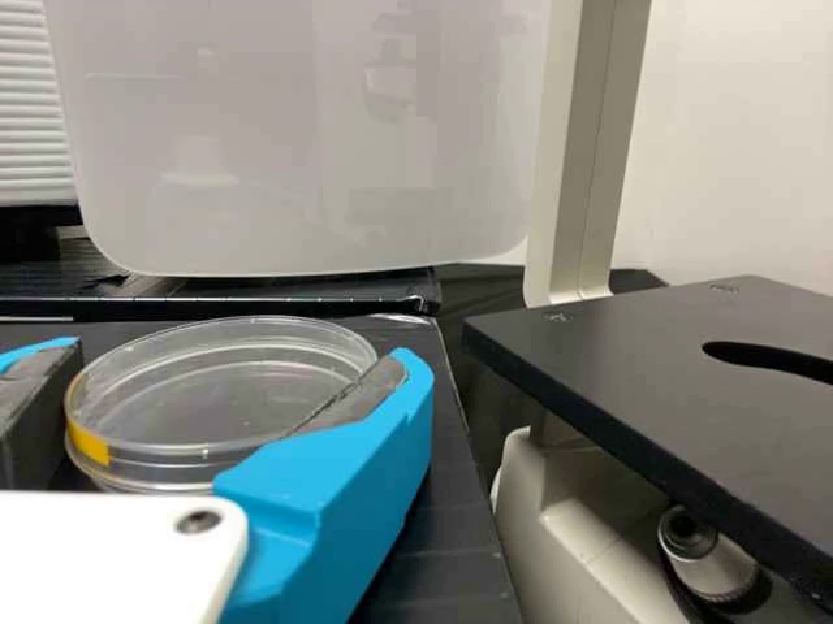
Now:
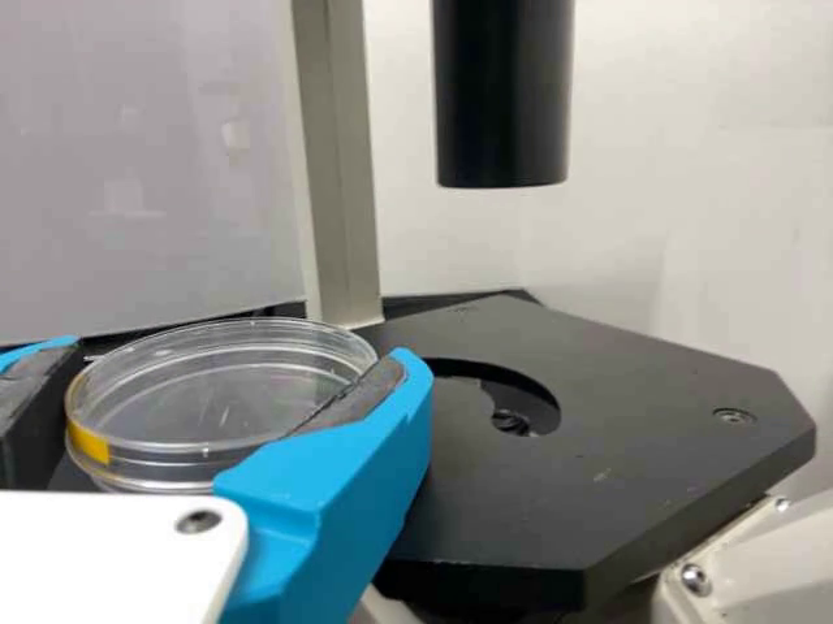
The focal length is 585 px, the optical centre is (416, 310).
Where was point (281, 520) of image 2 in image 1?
on the gripper
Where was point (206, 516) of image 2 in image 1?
on the gripper
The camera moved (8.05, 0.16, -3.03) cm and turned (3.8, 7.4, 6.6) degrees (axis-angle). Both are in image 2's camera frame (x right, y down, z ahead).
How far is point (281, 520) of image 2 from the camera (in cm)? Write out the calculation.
In image 1: it moves with the camera, so can't triangulate
Depth by eye ≈ 7.0 cm
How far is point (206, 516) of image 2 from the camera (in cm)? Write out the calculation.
In image 1: it moves with the camera, so can't triangulate
Depth by eye ≈ 6.6 cm
